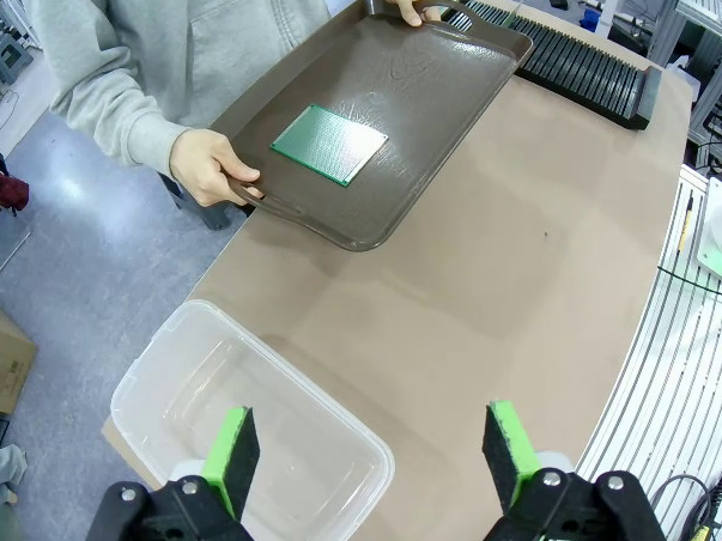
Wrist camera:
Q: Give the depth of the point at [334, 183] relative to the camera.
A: It's 0.47 metres away.
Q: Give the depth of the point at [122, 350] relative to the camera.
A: It's 1.52 metres away.
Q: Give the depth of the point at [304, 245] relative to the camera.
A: It's 0.63 metres away.
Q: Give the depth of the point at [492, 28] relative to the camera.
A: It's 0.52 metres away.
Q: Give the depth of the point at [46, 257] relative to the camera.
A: It's 1.76 metres away.
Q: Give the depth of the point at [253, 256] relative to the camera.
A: It's 0.64 metres away.
